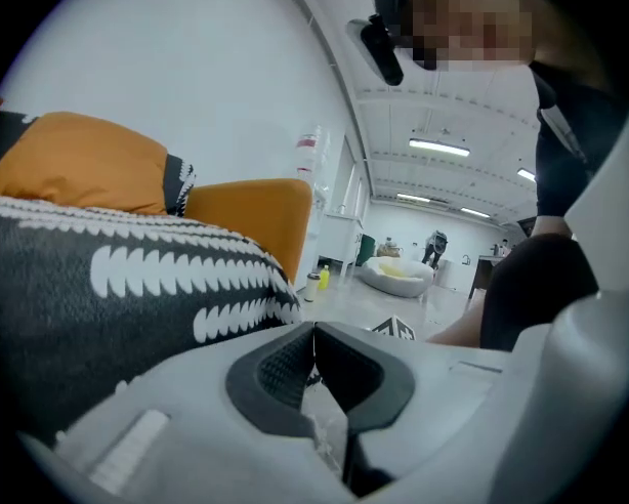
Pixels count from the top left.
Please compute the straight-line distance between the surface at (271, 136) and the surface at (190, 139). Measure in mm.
561 mm
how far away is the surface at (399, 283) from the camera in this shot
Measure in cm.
136.9 cm
